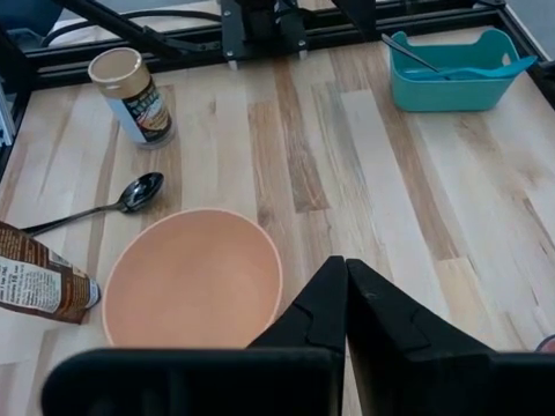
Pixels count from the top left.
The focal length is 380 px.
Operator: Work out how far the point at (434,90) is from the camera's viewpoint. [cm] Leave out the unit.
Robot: 44.8
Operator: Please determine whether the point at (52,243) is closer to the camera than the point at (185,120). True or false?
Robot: True
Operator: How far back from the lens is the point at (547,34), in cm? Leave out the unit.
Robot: 182.6
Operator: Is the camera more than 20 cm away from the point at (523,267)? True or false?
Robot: True
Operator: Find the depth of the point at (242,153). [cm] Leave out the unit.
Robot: 48.6
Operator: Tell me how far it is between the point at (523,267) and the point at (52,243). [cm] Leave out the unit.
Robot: 51.2
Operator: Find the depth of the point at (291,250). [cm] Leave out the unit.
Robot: 40.4
